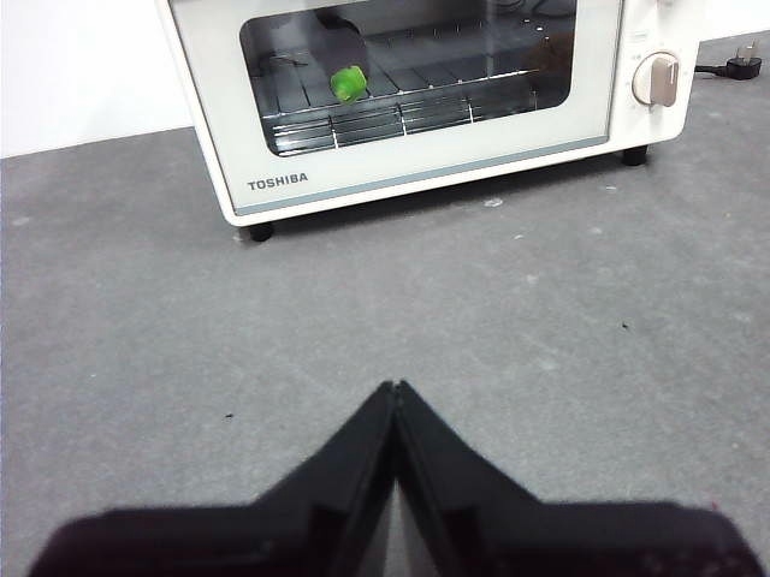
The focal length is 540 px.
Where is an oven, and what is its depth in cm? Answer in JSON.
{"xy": [330, 102], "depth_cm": 37.2}
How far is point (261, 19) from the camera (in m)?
0.331
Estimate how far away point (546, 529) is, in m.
0.053
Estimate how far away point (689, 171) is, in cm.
44.7
